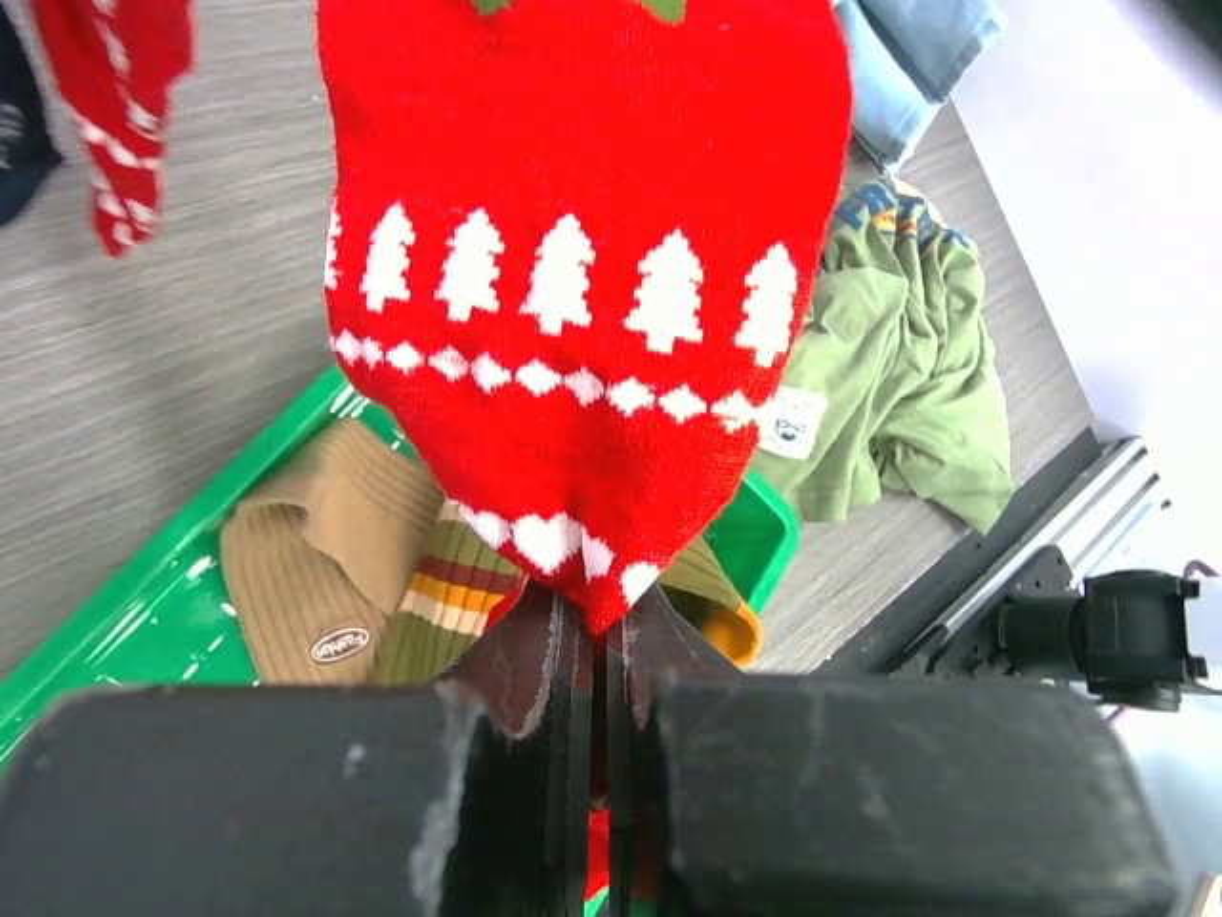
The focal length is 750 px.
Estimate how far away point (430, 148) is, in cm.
9.9
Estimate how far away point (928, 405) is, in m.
0.511
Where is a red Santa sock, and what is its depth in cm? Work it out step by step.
Position in the image: (587, 190)
Endpoints: (331, 316), (799, 316)
Size in the image = 799 − 331 = 468 px
Physical size ≈ 6.4 cm
Depth = focal length × physical size / size in the image = 750 × 6.4 / 468 = 10.3 cm
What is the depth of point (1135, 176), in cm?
65.1
